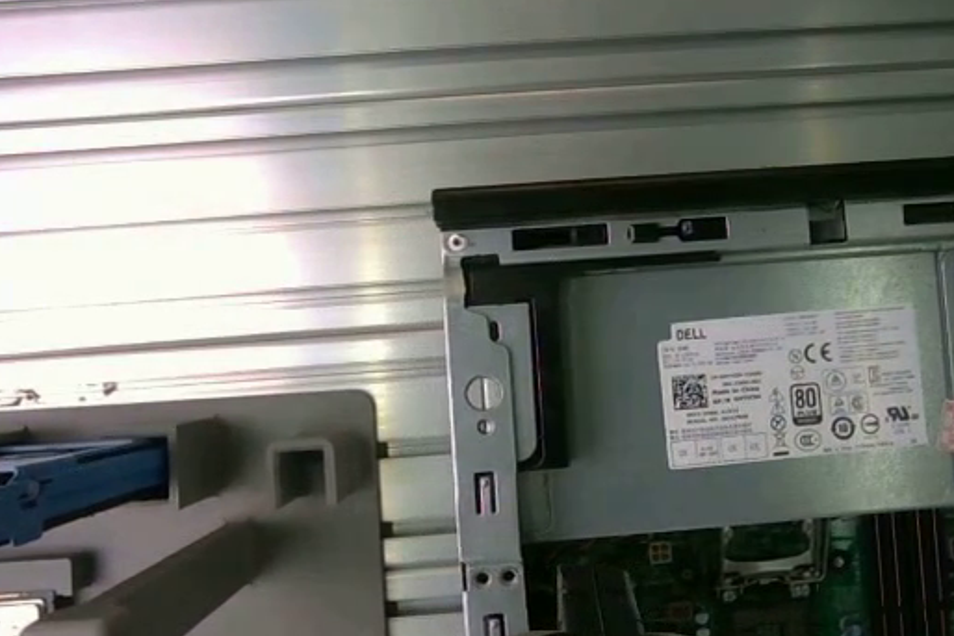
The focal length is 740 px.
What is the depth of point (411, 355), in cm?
37.1
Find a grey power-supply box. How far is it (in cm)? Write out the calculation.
Location: (769, 394)
Endpoints: (729, 258), (752, 520)
Apparent size = √((752 − 729)² + (520 − 258)²) = 263 px
Actual size ≈ 7.7 cm
Depth = focal length × actual size ÷ apparent size = 740 × 7.7 ÷ 263 = 21.7 cm
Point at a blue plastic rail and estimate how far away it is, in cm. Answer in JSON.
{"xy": [56, 484], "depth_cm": 24.9}
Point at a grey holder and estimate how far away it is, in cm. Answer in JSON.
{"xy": [216, 503], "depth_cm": 35.9}
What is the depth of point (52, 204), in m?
0.370
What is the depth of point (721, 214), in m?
0.207
